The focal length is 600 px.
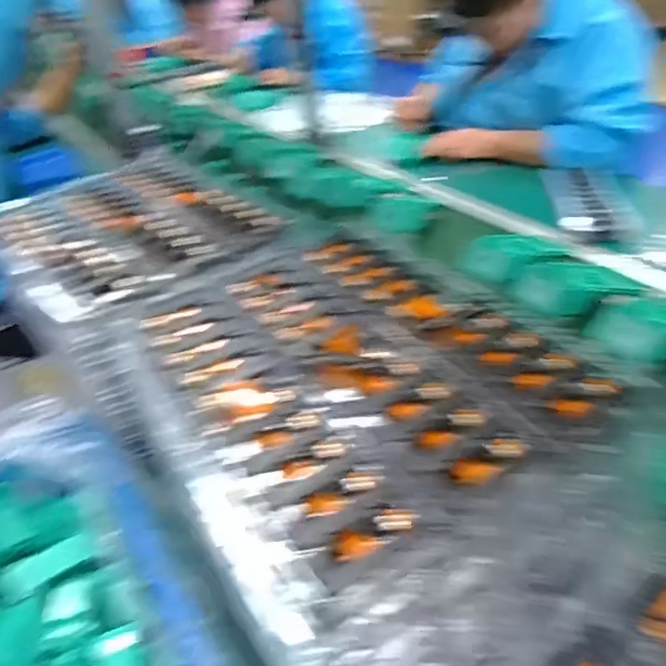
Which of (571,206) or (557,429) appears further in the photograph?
(571,206)

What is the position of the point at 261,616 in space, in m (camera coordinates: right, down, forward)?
(-0.041, 0.163, 0.346)

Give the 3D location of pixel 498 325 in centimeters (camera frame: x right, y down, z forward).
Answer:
(12.6, -0.6, 45.3)

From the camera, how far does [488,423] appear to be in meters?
0.376

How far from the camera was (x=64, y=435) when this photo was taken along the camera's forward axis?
601 millimetres

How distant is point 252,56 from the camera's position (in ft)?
7.782

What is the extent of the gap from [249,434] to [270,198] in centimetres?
85.9

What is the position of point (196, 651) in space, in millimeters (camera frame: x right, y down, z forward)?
(-98, 231, 439)

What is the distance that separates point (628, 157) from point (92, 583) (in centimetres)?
125.5

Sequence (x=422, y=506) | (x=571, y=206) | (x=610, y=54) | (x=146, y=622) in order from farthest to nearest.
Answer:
(x=610, y=54), (x=571, y=206), (x=146, y=622), (x=422, y=506)

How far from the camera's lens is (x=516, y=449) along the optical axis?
35.8 centimetres

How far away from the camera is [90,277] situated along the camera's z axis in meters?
0.609

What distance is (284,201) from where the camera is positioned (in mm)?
1186

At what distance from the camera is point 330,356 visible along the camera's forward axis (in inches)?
17.88

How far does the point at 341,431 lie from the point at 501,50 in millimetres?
1215

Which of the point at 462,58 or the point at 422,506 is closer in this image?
the point at 422,506

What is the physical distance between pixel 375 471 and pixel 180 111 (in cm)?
142.7

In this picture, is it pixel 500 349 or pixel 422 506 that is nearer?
pixel 422 506

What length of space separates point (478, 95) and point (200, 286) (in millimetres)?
1099

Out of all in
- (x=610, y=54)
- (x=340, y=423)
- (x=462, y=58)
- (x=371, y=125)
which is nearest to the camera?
(x=340, y=423)

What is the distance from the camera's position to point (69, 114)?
186.6 centimetres

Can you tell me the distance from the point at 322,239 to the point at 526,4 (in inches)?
37.01

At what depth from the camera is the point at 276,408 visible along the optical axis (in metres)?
0.411
